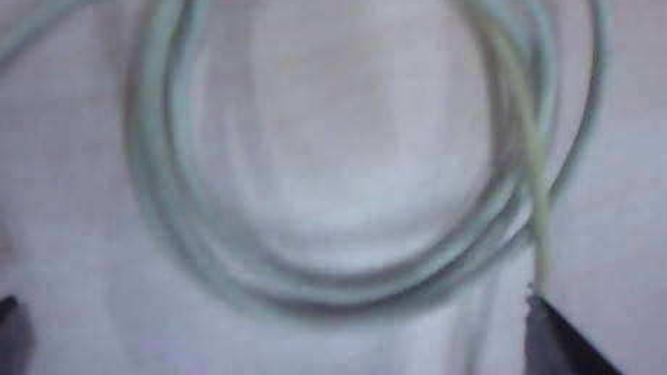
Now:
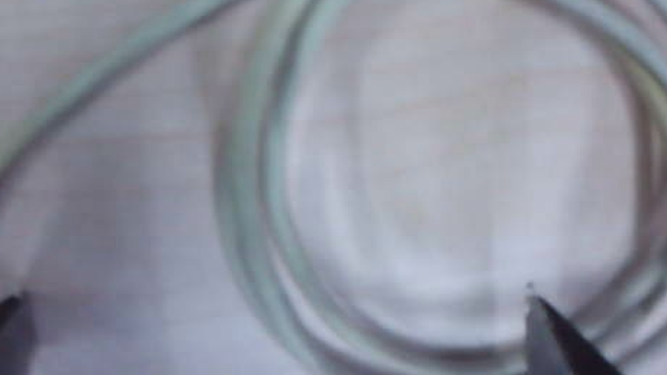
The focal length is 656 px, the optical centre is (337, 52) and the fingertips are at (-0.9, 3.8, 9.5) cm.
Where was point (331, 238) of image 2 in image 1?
[235, 184]
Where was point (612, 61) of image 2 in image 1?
[462, 11]
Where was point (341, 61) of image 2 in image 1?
[232, 21]
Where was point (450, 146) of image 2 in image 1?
[332, 94]
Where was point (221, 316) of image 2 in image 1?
[138, 261]
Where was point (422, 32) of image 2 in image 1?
out of view
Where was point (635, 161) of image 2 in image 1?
[487, 95]
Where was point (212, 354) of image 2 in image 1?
[133, 296]
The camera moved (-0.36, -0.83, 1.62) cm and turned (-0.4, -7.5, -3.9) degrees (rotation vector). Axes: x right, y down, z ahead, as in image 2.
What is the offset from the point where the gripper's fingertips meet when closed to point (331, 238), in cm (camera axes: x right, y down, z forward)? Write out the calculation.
Same point in image 1: (235, 184)
Lens distortion: small
Corrected for the turn = (235, 184) rotated by (0.4, 7.5, 3.9) degrees = (313, 173)
Disparity in y = 173 - 238 = -65 px
Pixels from centre = 173 - 52 = 121 px
Depth = (focal length * move down - pixels from centre * move ahead) / disparity = (656 * (-0.83) - 121 * 1.62) / (-65) = (-544.48 - 196.02) / (-65) = -740.5 / (-65) = 11.4 cm
Right of the camera = (x - centre x) * depth / focal length = (331 - 337) * 11.4 / 656 = -0.1 cm
Down from the camera = (y - centre y) * depth / focal length = (238 - 52) * 11.4 / 656 = 3.2 cm
From the fingertips = (right, down, depth) - fingertips = (-0.1, 3.2, 11.4) - (-0.9, 3.8, 9.5) = (0.8, -0.6, 1.9) cm
Between the fingers? no
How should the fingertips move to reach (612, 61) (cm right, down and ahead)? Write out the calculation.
Same point in image 1: (462, 11)
Lens distortion: small
Corrected for the turn = (462, 11) rotated by (0.4, 7.5, 3.9) degrees = (557, 17)
Disparity in x = 557 - 612 = -55 px
Pixels from centre = 557 - 337 = 220 px
Depth = (focal length * move right - pixels from centre * move ahead) / disparity = (656 * (-0.36) - 220 * 1.62) / (-55) = (-236.16 - 356.4) / (-55) = -592.56 / (-55) = 10.8 cm
Right of the camera = (x - centre x) * depth / focal length = (612 - 337) * 10.8 / 656 = 4.5 cm
Down from the camera = (y - centre y) * depth / focal length = (61 - 52) * 10.8 / 656 = 0.1 cm
From the fingertips = (right, down, depth) - fingertips = (4.5, 0.1, 10.8) - (-0.9, 3.8, 9.5) = (5.4, -3.7, 1.3) cm
Between the fingers? no
